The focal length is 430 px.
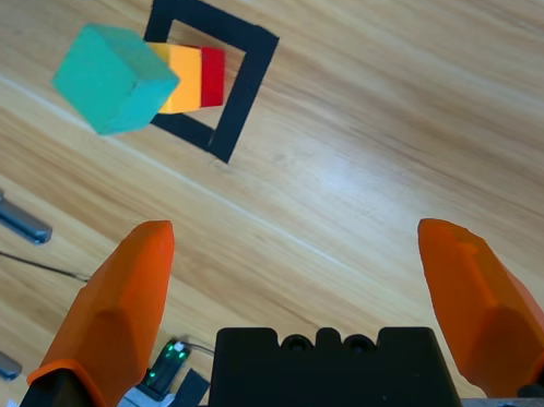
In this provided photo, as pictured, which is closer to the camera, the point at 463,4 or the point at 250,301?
the point at 463,4

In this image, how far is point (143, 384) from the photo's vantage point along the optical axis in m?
0.408

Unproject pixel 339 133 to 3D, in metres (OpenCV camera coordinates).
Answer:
(0.048, -0.050, 0.308)

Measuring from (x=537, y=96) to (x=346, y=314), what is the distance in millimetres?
206

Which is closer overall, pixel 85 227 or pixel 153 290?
pixel 153 290

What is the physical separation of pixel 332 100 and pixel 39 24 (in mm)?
254

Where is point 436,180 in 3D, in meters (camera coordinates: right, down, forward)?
(0.114, -0.016, 0.296)

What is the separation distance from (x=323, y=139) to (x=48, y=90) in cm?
24.5

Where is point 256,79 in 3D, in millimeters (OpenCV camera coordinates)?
(-11, -91, 316)

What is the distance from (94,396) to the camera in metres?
0.088

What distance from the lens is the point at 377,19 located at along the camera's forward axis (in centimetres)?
28.0

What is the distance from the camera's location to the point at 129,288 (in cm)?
10.6

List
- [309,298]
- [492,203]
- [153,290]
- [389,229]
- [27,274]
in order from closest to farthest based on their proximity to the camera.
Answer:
[153,290]
[492,203]
[389,229]
[309,298]
[27,274]

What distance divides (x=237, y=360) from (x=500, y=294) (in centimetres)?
6.7

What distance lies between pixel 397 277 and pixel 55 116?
12.60 inches

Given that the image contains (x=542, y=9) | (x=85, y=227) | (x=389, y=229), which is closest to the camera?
(x=542, y=9)

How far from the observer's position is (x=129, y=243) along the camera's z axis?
0.122 metres

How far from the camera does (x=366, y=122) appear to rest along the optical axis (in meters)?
0.300

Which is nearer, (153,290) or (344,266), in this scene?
(153,290)

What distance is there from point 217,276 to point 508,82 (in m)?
0.262

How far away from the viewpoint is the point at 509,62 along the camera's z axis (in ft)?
0.866

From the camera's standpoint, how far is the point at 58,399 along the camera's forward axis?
78mm

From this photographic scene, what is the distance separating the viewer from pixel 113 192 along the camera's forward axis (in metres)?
0.381
